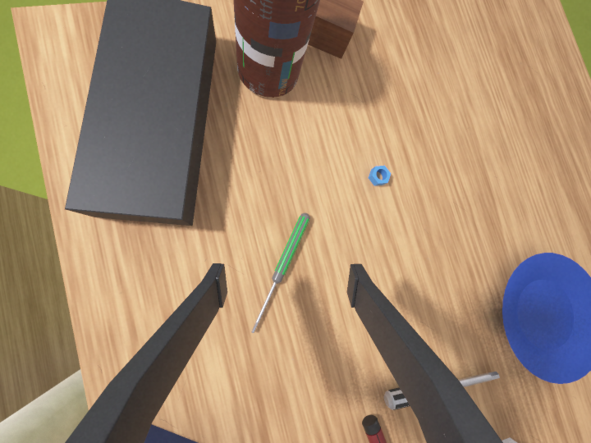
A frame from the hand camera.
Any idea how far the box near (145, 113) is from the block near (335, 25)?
0.205 m
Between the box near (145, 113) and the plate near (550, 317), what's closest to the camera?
the box
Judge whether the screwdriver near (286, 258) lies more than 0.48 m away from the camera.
no
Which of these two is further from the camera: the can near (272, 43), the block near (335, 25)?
the block
